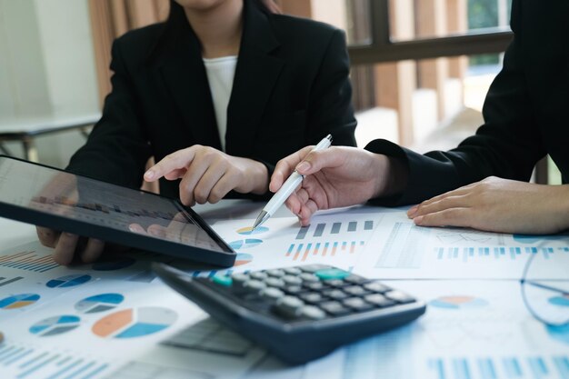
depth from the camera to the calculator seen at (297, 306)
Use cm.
Approximately 61.1 cm.
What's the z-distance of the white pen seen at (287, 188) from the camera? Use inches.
35.6 in or so.
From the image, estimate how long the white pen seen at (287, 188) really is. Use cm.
Around 12.0 cm long.
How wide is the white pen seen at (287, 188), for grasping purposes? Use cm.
1.2 cm or so.
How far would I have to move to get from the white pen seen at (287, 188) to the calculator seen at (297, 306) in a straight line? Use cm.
My estimate is 30.3 cm.
